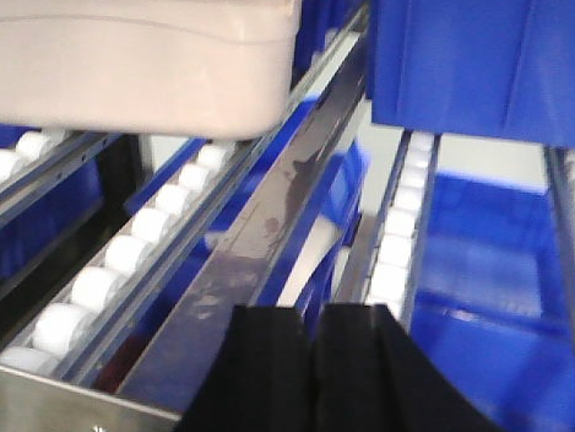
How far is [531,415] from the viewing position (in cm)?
88.8

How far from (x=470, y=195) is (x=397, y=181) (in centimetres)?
68.4

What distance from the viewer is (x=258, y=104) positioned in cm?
49.4

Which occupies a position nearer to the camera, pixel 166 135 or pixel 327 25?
pixel 166 135

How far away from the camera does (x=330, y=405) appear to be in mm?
88

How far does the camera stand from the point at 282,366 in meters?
0.09

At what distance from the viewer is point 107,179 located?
109.1cm

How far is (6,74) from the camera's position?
0.48m

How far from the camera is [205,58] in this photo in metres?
0.46

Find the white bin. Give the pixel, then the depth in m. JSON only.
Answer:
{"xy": [117, 36], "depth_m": 0.456}

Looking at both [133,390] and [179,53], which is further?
[179,53]

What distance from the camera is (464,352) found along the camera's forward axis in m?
0.86

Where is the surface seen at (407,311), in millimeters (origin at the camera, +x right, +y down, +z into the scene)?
(76, 60, 385)

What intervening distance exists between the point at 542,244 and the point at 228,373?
116.5 centimetres

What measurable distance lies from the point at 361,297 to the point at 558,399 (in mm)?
618

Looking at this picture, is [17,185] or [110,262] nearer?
[110,262]

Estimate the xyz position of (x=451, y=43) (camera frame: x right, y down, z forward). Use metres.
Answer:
(0.142, -0.150, 0.516)

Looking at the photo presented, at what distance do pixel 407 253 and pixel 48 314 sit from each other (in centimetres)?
23.1
